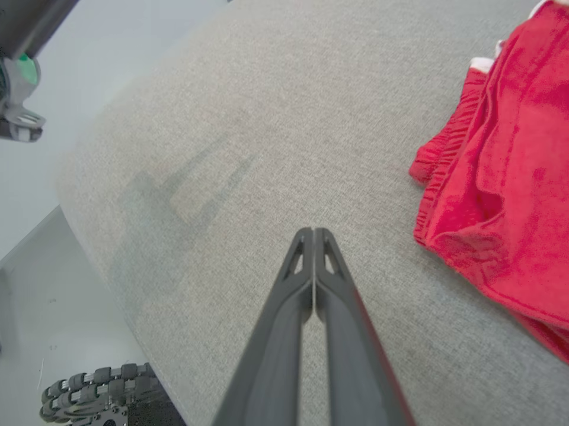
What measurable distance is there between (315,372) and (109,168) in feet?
1.06

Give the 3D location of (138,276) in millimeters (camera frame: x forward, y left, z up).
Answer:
(267, 129, -56)

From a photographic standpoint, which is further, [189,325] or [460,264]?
[189,325]

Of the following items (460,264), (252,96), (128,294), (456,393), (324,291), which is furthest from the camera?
(252,96)

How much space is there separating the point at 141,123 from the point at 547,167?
15.43 inches

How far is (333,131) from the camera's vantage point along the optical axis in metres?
0.24

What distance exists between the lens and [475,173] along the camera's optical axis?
0.12 metres

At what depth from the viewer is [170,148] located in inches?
12.42

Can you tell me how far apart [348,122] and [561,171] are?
0.15m

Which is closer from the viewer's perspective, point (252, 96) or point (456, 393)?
point (456, 393)

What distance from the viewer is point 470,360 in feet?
0.45

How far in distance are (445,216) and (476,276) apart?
0.03 meters

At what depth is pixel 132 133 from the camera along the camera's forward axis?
14.38 inches

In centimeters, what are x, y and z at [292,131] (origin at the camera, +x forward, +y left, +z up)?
(25.4, -0.7, 7.2)

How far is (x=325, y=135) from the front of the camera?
237 mm

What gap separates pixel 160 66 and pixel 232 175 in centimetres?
29.6

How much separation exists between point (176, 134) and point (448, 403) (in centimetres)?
32.6

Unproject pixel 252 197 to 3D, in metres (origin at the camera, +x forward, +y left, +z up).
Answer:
(0.239, 0.026, 0.013)

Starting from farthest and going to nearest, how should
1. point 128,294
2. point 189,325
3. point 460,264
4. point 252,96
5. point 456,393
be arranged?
1. point 252,96
2. point 128,294
3. point 189,325
4. point 456,393
5. point 460,264

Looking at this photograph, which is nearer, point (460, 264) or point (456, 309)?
point (460, 264)

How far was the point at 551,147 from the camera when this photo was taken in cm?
12.0

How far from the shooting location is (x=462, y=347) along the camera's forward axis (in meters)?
0.14

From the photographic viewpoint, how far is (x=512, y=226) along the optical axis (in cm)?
11.3
